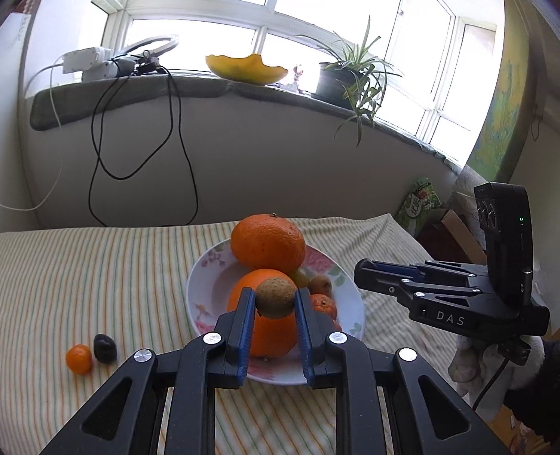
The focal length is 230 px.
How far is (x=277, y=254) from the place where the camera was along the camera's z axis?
0.202 metres

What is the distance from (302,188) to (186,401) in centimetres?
57.0

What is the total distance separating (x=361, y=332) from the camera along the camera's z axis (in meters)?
0.195

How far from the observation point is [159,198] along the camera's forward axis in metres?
0.444

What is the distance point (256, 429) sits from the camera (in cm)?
12.6

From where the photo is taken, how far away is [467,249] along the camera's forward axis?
2.034ft

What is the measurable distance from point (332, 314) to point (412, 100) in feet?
6.341

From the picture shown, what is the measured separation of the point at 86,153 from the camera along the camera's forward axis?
308 millimetres

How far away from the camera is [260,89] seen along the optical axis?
1.304ft

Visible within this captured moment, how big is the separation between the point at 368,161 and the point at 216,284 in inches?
22.57

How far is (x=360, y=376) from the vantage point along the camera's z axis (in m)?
0.057

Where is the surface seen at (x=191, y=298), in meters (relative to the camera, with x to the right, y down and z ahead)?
(-0.076, 0.061, 0.182)

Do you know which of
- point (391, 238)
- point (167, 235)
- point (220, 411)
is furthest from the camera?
point (391, 238)

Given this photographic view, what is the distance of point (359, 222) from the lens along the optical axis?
0.432 meters

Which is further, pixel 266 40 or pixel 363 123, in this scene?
pixel 266 40

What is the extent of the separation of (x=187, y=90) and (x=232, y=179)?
0.726ft

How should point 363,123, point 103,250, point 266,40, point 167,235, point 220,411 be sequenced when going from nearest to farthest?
point 220,411, point 103,250, point 167,235, point 363,123, point 266,40

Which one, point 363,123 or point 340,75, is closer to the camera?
point 340,75

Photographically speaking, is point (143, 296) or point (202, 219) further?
point (202, 219)

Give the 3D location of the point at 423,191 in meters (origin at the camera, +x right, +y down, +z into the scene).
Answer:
(0.543, -0.142, 0.742)

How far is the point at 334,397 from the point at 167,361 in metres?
0.167

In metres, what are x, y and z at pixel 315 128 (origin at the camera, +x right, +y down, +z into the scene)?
(0.082, -0.229, 0.495)

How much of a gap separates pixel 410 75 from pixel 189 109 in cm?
174.3
